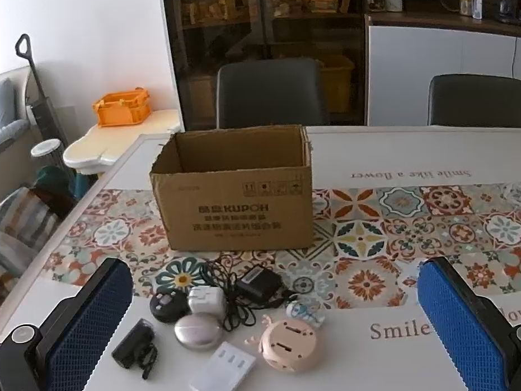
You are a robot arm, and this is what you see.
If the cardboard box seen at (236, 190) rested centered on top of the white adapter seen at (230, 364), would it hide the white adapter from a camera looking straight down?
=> yes
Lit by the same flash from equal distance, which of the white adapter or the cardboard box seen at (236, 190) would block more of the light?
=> the cardboard box
